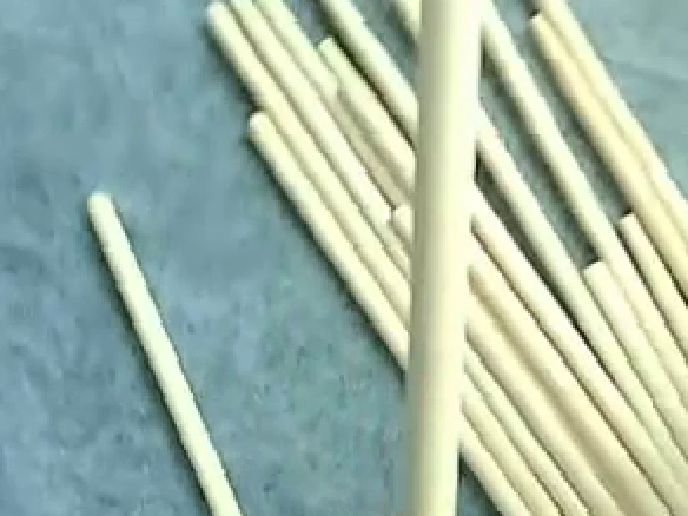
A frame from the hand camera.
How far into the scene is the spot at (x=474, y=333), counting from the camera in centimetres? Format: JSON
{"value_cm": 23.9}

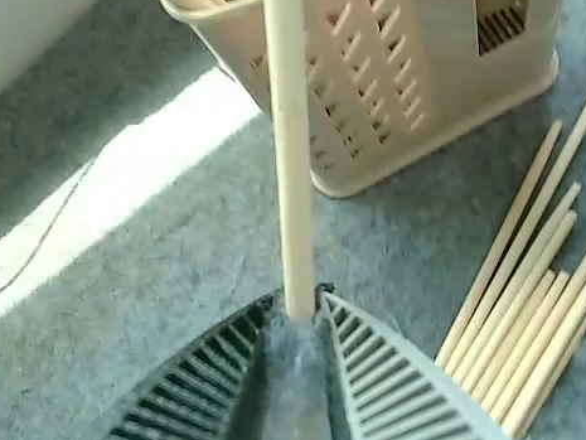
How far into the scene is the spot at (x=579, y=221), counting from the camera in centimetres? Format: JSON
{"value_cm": 27.0}

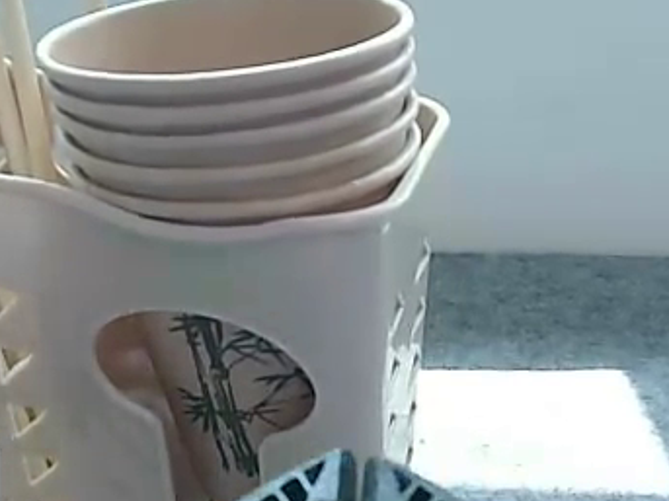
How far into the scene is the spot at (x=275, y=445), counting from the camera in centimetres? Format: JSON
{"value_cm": 18.8}

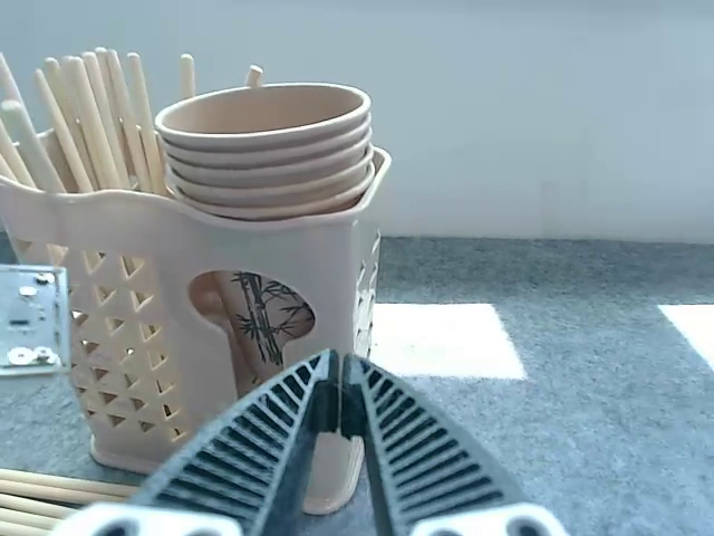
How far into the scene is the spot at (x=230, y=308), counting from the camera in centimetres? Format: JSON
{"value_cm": 19.2}

